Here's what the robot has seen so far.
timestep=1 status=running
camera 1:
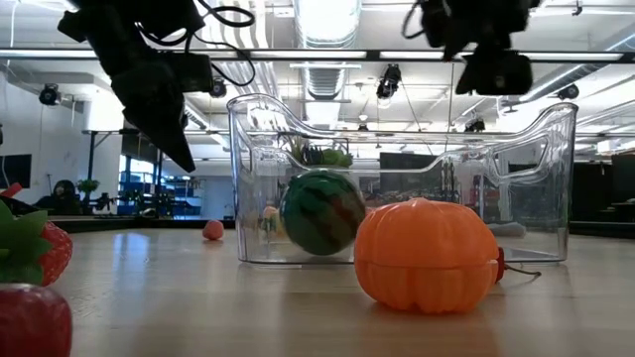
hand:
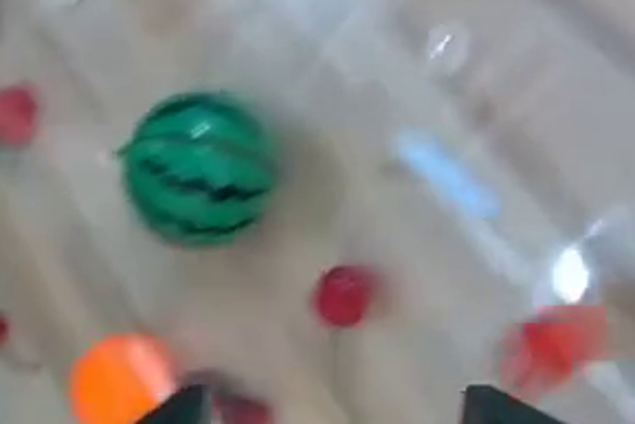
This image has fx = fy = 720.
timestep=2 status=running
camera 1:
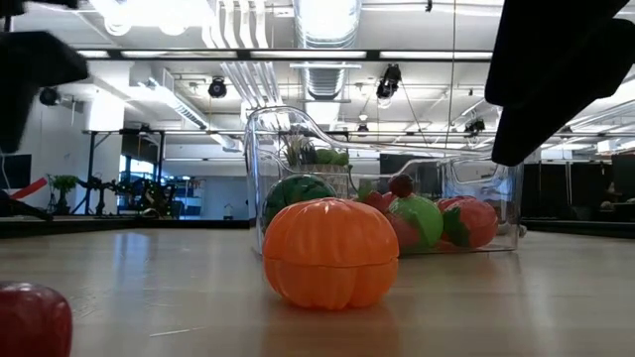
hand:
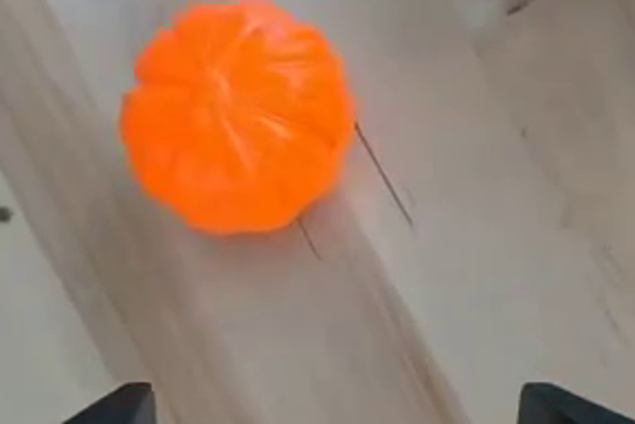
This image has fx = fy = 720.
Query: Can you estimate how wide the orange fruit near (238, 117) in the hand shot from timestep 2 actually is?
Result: 1.9 inches
